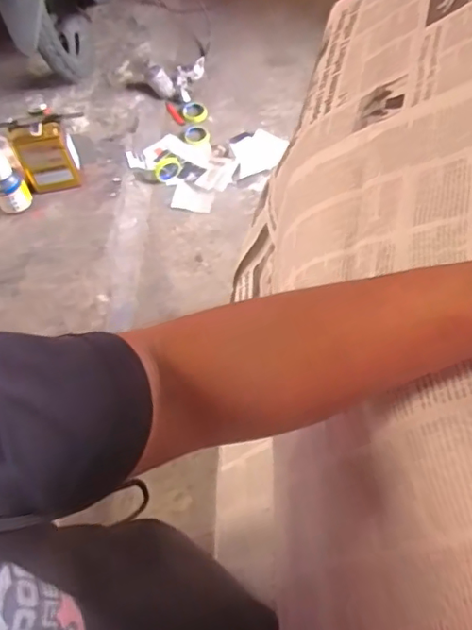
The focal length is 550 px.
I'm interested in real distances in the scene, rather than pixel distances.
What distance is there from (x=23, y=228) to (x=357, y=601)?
5.444ft

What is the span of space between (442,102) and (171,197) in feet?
4.72

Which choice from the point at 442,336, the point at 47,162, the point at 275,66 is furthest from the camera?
the point at 275,66

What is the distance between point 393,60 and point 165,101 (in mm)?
1585

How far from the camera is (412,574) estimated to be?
30.6 centimetres

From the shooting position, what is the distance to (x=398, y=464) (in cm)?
31.9

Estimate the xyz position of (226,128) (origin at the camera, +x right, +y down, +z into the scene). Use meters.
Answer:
(-0.037, -0.684, 1.956)

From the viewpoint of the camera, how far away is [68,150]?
1.66 meters

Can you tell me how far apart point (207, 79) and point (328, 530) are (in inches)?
78.54

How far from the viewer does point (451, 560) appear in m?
0.28

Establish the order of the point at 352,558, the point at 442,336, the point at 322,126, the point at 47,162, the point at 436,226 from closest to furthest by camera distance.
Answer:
the point at 442,336
the point at 352,558
the point at 436,226
the point at 322,126
the point at 47,162

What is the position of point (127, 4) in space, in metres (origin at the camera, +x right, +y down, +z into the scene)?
(-0.428, -1.225, 2.065)

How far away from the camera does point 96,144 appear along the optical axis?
1826mm

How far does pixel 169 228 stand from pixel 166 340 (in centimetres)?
147.9

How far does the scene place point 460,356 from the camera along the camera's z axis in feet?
0.91

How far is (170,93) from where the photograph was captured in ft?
6.43

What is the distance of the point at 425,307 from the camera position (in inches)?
10.54

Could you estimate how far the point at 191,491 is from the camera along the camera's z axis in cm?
144.0

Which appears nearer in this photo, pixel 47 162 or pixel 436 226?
pixel 436 226

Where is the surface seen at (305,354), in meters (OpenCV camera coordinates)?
(0.037, 0.021, 0.295)

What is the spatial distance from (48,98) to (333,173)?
5.842 feet

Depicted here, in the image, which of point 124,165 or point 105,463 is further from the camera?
point 124,165

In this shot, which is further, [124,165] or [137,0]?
[137,0]
